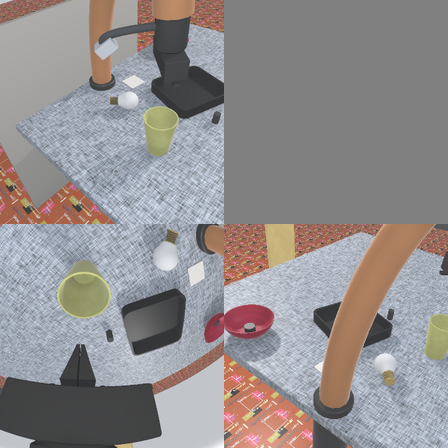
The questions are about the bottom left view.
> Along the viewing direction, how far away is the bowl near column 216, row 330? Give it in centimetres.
48.8 centimetres
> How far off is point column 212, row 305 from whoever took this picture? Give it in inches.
16.0 inches
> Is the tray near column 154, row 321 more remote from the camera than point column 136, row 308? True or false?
true
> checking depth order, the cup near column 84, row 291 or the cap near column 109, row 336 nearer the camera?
the cup
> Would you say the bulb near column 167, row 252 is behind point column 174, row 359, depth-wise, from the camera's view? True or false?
false
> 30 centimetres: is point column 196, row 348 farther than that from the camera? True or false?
true
